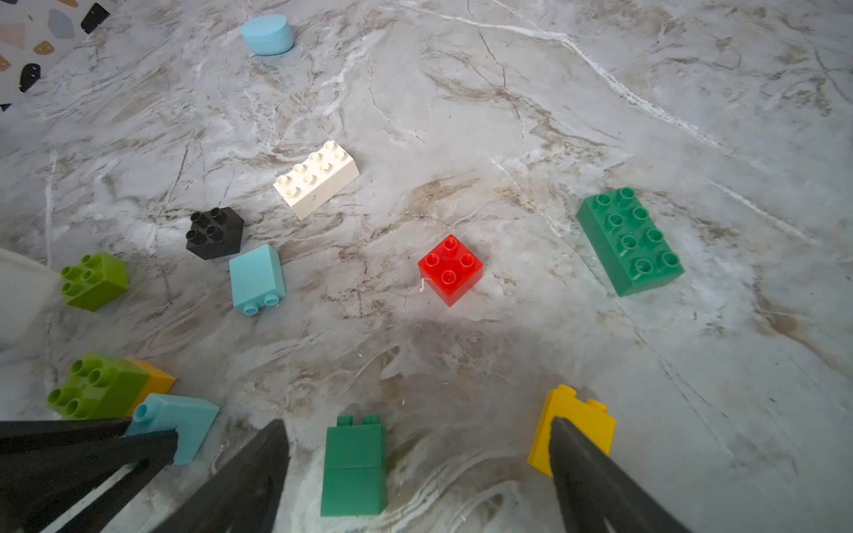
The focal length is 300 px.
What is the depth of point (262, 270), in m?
0.22
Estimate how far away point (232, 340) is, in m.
0.22
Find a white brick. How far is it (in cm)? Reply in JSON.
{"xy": [318, 178], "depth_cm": 24.7}
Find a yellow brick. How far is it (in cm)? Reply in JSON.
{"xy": [587, 415], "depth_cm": 15.6}
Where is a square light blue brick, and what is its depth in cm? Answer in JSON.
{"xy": [256, 269], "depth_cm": 22.1}
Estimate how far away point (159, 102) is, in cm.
35.8
